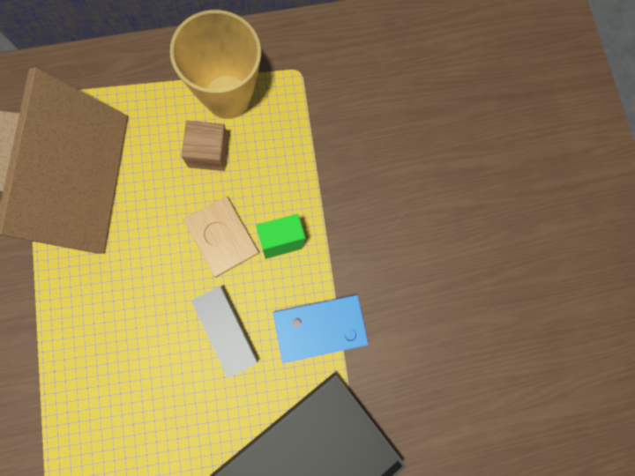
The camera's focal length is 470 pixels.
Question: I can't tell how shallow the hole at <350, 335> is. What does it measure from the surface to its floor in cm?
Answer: around 0.7 cm

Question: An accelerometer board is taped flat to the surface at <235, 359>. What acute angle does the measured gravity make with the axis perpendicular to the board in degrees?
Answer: around 0°

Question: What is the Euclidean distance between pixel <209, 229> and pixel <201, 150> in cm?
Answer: around 8.0 cm

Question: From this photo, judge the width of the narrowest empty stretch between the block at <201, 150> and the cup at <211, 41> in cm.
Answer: around 1.3 cm

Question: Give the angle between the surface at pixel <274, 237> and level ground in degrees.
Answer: around 0°

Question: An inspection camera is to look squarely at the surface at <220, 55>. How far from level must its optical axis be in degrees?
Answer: around 11°

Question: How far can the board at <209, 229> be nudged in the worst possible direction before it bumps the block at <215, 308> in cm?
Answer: around 1.2 cm

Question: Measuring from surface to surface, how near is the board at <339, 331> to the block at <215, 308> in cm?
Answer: around 2.3 cm

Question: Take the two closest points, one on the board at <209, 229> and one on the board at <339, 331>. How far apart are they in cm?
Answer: around 6.0 cm

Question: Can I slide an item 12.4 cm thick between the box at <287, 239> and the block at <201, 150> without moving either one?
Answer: no

